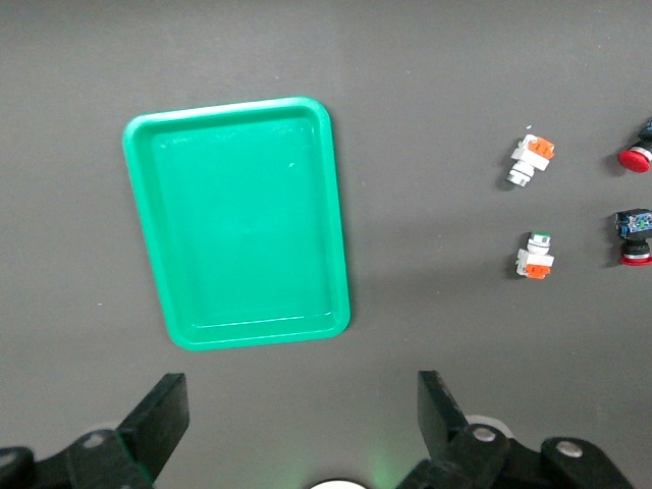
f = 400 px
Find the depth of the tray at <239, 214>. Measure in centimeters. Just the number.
54.9

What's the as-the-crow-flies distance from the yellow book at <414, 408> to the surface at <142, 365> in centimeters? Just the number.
Not found.

